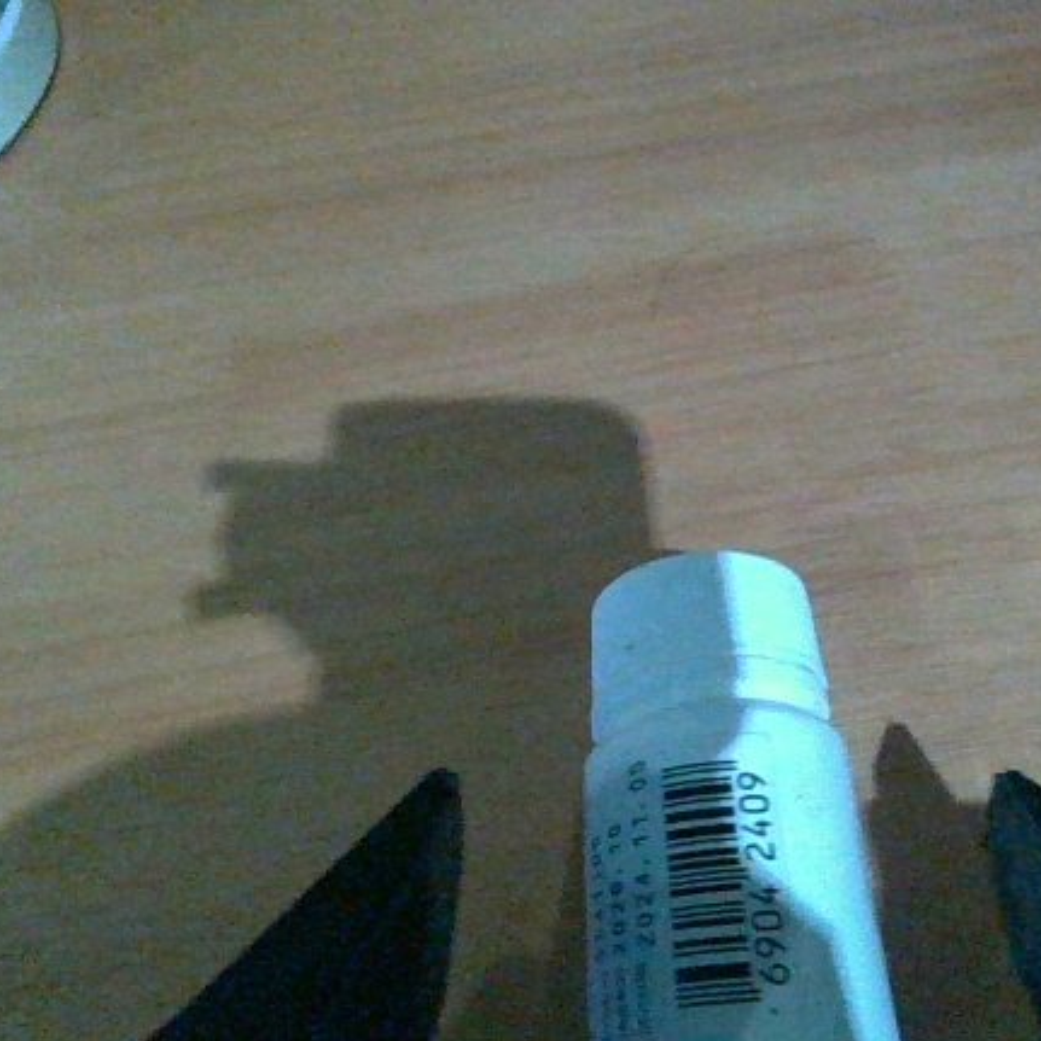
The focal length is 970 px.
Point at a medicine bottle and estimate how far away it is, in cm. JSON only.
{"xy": [737, 846], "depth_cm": 9.3}
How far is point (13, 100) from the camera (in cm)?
20.4
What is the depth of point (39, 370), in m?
0.171
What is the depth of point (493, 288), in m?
0.176
